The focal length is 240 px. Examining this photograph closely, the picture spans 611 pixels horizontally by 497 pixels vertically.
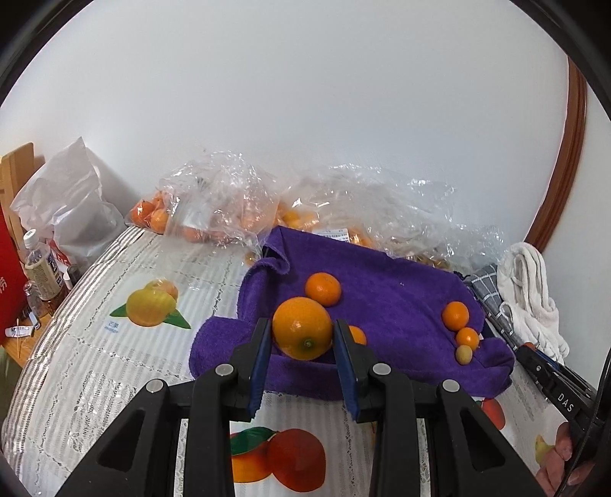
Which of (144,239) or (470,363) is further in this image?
(144,239)

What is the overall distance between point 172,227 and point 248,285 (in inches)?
6.40

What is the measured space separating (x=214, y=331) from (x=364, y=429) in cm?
14.5

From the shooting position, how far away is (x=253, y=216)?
303 mm

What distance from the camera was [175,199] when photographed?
27.5 centimetres

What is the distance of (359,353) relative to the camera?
0.088 m

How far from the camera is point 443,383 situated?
6.5 centimetres

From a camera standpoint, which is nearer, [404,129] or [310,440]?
[310,440]

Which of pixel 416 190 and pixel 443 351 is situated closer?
pixel 443 351

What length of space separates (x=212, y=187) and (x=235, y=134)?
127 mm

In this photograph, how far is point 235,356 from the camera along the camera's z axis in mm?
86

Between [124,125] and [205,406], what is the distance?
20.28 inches

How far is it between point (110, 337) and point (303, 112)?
0.399 meters

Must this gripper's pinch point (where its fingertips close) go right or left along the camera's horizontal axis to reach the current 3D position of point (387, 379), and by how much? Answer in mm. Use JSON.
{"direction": "right", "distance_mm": 29}

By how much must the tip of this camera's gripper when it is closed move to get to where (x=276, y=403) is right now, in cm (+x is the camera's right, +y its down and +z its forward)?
(-2.1, 7.4, 3.1)

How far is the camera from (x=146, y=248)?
26.2 cm

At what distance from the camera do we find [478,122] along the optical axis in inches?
12.18

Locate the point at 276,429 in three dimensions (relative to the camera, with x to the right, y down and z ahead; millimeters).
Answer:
(-20, 122, 143)

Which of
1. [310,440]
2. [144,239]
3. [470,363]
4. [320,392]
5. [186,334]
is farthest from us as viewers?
[144,239]

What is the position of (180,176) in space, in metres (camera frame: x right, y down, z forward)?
(-0.172, -0.124, 0.282)

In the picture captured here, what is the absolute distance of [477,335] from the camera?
9.36 inches

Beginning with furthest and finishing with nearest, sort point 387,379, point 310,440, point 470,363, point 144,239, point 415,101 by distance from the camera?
point 415,101 → point 144,239 → point 470,363 → point 310,440 → point 387,379

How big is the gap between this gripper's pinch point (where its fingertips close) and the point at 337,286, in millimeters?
132

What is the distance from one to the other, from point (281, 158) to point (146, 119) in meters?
0.281

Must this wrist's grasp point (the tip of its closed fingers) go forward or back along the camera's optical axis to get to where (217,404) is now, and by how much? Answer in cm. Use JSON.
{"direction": "back", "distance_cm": 7.1}

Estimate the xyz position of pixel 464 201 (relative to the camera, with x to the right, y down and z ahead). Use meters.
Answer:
(0.352, -0.138, 0.410)

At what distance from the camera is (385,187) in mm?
365
